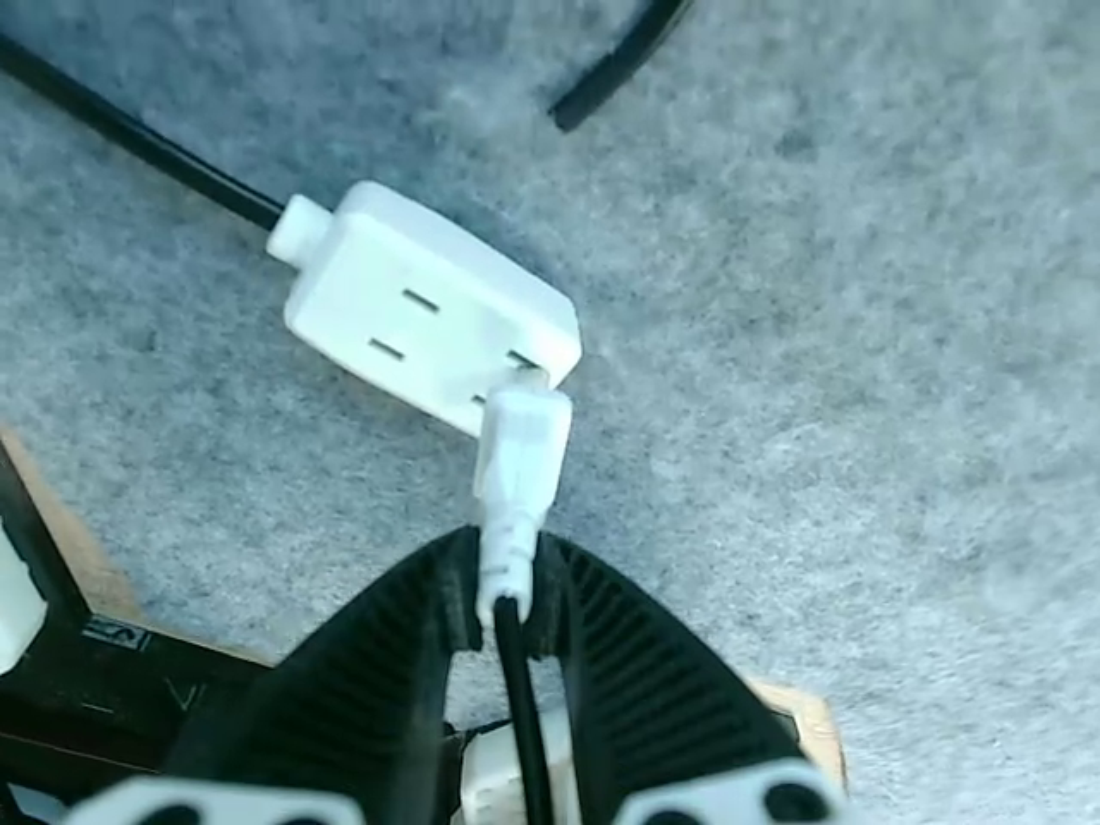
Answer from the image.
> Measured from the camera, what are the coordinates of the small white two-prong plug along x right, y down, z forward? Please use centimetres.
(-0.4, 0.8, 12.9)
